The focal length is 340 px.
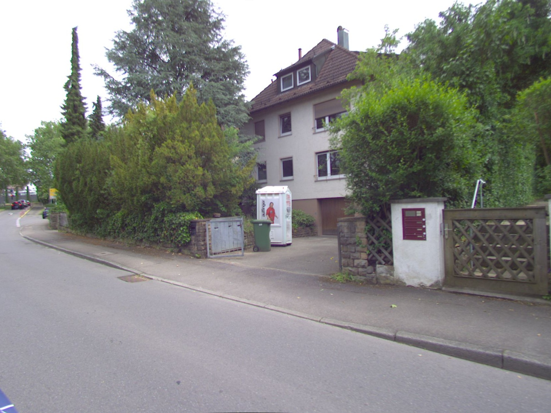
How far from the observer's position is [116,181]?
11610mm

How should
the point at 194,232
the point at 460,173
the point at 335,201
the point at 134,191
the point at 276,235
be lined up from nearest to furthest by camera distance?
1. the point at 460,173
2. the point at 194,232
3. the point at 134,191
4. the point at 276,235
5. the point at 335,201

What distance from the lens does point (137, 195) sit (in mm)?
10989

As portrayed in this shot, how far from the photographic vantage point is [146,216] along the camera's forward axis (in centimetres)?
1113

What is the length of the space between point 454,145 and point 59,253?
47.5 feet

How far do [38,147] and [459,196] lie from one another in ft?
271

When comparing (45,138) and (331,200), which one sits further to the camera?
(45,138)

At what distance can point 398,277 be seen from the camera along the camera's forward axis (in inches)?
228

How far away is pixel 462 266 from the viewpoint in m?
5.35

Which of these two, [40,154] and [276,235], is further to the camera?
[40,154]

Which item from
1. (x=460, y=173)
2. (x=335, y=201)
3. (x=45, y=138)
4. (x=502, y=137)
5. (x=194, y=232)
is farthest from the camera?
(x=45, y=138)

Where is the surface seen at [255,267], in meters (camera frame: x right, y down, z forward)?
(-0.59, 1.73, 9.91)

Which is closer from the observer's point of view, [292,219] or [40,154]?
[292,219]

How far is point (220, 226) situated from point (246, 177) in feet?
6.49

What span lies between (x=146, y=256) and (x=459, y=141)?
9.73 m

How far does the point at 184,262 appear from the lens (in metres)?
9.96

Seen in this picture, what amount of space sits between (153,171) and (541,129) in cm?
885

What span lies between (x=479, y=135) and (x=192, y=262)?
735 cm

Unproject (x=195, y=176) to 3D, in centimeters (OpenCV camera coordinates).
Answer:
(-243, -87, 1023)

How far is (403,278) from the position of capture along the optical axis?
5.73 meters

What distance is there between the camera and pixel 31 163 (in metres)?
68.0

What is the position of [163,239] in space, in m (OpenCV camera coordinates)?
(-3.49, 1.01, 10.42)

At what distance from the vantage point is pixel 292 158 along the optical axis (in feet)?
70.7
